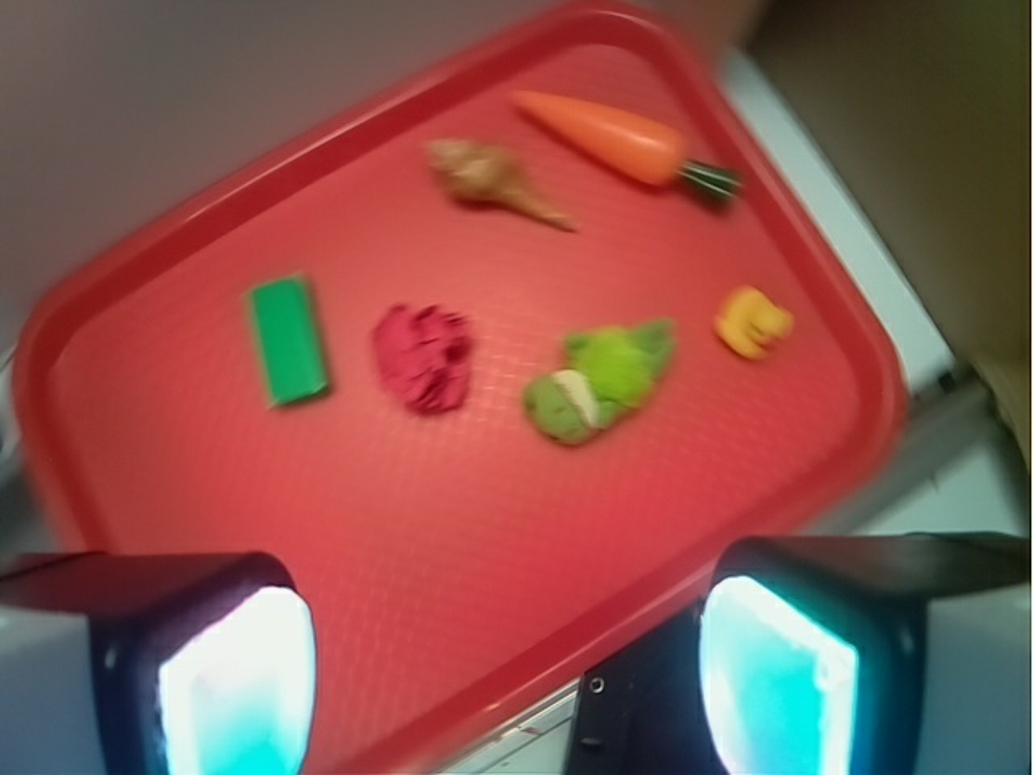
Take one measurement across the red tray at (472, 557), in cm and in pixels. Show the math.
Real span ≈ 29.9 cm
Edges: (286, 145), (612, 652)
Span in pixels = √((612 − 286)² + (652 − 145)²) = 603 px
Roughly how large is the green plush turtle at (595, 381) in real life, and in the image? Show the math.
Real span ≈ 6.7 cm
Edges: (550, 437), (642, 324)
Span in pixels = √((642 − 550)² + (437 − 324)²) = 146 px
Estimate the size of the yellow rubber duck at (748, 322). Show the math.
Real span ≈ 3.0 cm
Edges: (724, 305), (775, 342)
Span in pixels = √((775 − 724)² + (342 − 305)²) = 63 px
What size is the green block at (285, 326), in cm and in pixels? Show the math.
Real span ≈ 6.0 cm
Edges: (276, 282), (301, 399)
Span in pixels = √((301 − 276)² + (399 − 282)²) = 120 px
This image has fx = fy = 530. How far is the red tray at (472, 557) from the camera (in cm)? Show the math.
Distance = focal length × real span / span in pixels = 530 × 29.9 / 603 = 26.3 cm
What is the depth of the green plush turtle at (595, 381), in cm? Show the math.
Distance = focal length × real span / span in pixels = 530 × 6.7 / 146 = 24.3 cm
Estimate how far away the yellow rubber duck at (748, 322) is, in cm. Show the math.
Distance = focal length × real span / span in pixels = 530 × 3.0 / 63 = 25.2 cm
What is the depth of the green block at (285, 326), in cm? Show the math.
Distance = focal length × real span / span in pixels = 530 × 6.0 / 120 = 26.5 cm
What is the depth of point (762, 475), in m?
0.263
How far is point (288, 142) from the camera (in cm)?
27.1
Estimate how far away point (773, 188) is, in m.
0.265
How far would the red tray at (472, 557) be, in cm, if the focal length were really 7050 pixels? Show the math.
Distance = focal length × real span / span in pixels = 7050 × 29.9 / 603 = 349.6 cm
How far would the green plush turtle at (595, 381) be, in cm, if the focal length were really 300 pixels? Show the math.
Distance = focal length × real span / span in pixels = 300 × 6.7 / 146 = 13.8 cm
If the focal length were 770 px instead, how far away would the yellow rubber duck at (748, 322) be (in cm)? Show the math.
Distance = focal length × real span / span in pixels = 770 × 3.0 / 63 = 36.7 cm
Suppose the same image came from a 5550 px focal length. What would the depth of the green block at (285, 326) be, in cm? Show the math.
Distance = focal length × real span / span in pixels = 5550 × 6.0 / 120 = 277.5 cm
